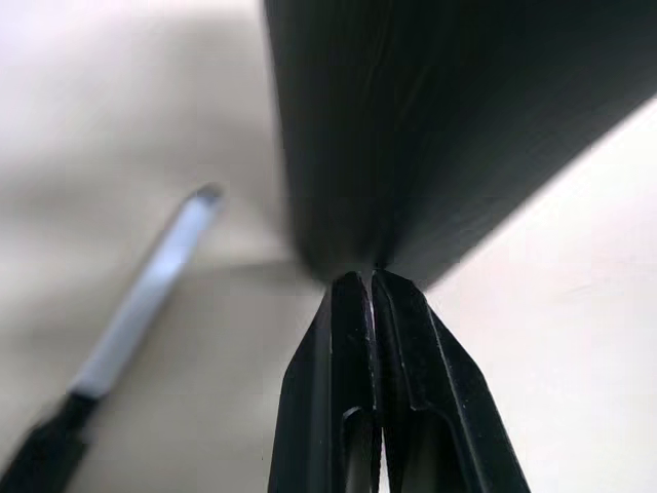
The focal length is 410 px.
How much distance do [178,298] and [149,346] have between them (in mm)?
15

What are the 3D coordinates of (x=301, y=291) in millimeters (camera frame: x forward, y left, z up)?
(119, 8, -12)

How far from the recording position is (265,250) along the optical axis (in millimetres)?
125

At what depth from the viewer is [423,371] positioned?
0.063m

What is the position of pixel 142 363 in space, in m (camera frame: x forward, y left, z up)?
(0.108, 0.050, -0.030)

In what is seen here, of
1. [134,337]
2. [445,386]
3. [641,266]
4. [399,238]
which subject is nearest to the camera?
[445,386]

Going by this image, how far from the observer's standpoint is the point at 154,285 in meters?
0.117

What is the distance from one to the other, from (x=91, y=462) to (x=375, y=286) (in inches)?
3.23

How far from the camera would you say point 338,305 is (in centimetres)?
7.5

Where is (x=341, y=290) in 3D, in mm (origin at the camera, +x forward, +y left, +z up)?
(79, -3, -8)

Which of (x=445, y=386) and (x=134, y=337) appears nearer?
(x=445, y=386)

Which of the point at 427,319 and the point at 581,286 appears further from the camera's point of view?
the point at 581,286

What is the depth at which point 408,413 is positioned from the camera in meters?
0.060

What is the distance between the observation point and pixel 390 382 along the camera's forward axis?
0.067 meters

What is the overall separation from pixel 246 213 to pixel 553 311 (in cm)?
10.4

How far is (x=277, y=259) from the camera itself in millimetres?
124

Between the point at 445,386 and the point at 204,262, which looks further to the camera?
the point at 204,262

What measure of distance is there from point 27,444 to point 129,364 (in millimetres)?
28

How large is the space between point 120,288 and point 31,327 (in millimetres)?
25

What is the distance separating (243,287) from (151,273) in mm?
27

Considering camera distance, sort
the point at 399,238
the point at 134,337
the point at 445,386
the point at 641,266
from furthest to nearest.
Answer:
1. the point at 641,266
2. the point at 134,337
3. the point at 399,238
4. the point at 445,386

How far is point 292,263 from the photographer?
124mm

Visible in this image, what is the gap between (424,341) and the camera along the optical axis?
68 millimetres
